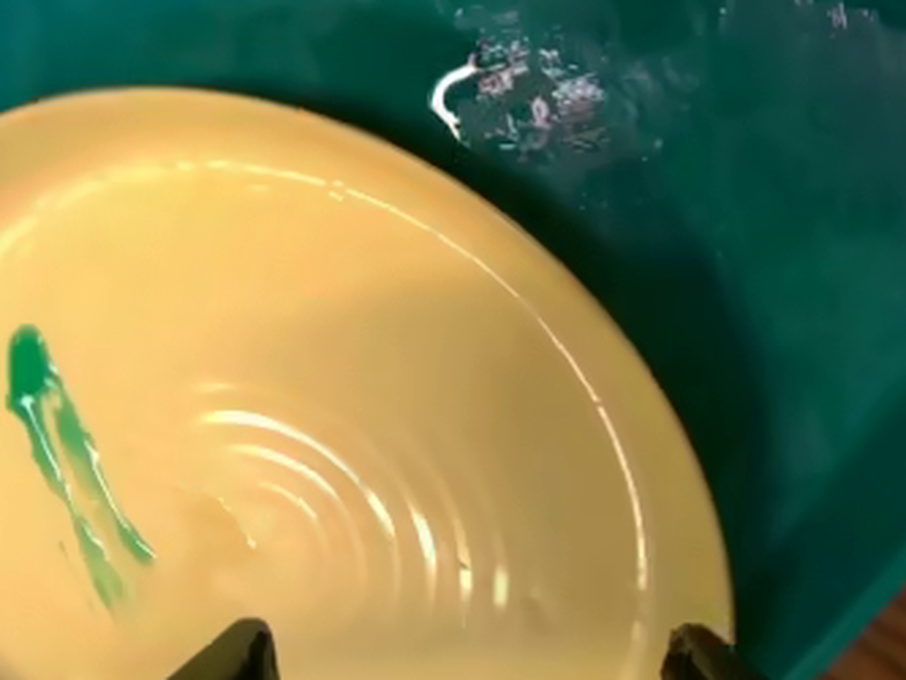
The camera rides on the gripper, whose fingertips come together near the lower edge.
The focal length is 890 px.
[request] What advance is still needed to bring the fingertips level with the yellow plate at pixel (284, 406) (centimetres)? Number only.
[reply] 7.9
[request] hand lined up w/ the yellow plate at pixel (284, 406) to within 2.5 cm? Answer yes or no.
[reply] no
